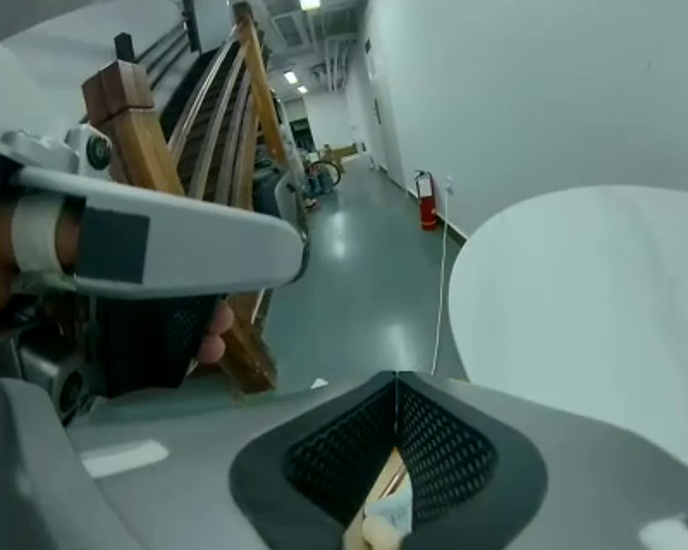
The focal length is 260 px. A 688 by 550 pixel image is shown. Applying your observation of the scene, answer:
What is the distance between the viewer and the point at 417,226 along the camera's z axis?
2.030 m

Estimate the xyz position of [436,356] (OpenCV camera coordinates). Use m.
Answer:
(0.370, 0.348, 1.015)

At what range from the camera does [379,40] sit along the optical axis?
1930mm

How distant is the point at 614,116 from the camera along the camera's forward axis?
315mm

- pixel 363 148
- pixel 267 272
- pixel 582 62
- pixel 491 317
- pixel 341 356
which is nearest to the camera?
pixel 267 272

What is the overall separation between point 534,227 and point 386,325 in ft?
3.427

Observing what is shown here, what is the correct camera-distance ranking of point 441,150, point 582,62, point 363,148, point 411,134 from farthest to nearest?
point 363,148 → point 411,134 → point 441,150 → point 582,62

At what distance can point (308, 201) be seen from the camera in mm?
3086

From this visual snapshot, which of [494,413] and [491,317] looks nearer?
[494,413]

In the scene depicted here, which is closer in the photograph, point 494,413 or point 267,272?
point 494,413

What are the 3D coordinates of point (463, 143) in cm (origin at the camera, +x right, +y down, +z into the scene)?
(58.7, -66.9, 111.3)

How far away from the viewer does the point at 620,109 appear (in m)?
0.294

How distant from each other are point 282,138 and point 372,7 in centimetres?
160.9

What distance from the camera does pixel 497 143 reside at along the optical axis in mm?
835

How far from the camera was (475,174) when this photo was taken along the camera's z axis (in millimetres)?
1104

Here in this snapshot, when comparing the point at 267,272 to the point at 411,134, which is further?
the point at 411,134

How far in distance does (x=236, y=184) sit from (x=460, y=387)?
1.761 meters

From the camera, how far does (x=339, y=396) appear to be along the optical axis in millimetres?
92

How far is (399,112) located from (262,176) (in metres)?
1.315

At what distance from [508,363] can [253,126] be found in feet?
8.292

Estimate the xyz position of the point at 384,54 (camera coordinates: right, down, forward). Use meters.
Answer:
(0.286, -2.065, 1.922)

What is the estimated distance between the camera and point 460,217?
146.2cm

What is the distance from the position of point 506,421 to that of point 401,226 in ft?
7.033
